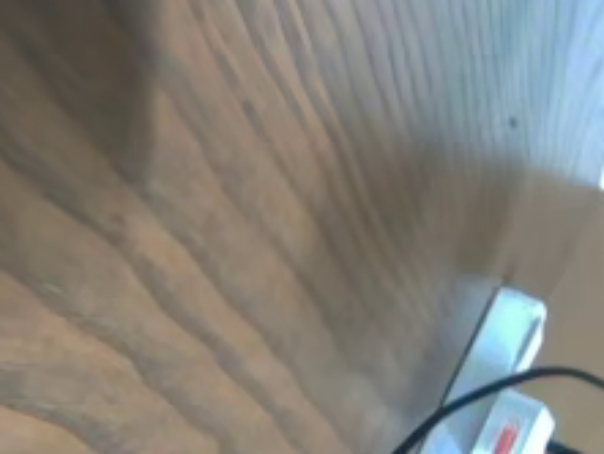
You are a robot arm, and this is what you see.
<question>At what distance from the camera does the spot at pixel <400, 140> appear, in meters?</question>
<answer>Roughly 0.25 m.</answer>
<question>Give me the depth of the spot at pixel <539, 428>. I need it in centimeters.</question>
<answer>Its depth is about 54 cm.</answer>
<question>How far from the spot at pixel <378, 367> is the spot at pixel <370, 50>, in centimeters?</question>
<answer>It's about 17 cm.</answer>
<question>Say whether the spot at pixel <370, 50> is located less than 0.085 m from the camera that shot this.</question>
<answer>no</answer>
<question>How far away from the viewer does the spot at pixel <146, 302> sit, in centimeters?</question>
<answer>It's 14 cm away.</answer>
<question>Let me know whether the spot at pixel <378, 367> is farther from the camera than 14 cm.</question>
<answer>yes</answer>
